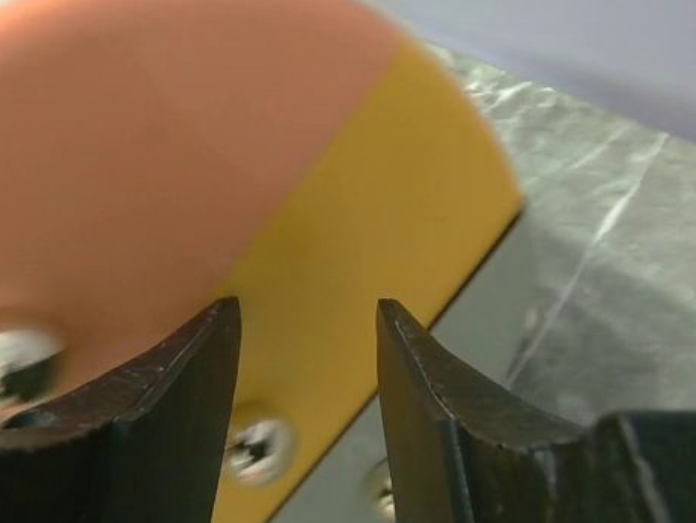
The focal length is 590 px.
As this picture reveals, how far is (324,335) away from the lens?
0.546ft

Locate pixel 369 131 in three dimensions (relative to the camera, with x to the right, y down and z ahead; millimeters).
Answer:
(5, -31, 142)

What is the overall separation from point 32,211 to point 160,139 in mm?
28

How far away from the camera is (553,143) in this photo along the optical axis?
31.4 centimetres

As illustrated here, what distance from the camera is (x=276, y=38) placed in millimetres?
118

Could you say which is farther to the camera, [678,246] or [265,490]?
[678,246]

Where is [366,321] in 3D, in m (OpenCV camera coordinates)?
(0.005, 0.017, 0.172)

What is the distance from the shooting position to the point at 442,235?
0.171 meters

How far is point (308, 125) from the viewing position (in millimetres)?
133

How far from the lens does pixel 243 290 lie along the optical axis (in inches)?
5.75

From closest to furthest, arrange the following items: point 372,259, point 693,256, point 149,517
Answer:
point 149,517 < point 372,259 < point 693,256

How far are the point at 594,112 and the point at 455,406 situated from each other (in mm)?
271

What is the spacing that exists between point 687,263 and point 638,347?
0.042 metres

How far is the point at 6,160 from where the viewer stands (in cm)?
10.4

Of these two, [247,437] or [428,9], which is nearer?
[247,437]

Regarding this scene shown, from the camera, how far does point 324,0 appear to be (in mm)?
122

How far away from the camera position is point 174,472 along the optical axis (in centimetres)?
9.1

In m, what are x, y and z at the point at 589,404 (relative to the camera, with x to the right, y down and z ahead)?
(0.101, 0.060, 0.254)

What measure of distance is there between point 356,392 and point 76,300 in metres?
0.091

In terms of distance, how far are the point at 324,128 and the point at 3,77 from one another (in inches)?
2.58

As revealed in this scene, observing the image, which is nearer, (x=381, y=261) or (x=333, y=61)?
(x=333, y=61)

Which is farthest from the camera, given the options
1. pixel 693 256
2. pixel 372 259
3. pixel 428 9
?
pixel 428 9

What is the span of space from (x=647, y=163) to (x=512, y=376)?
4.66 inches
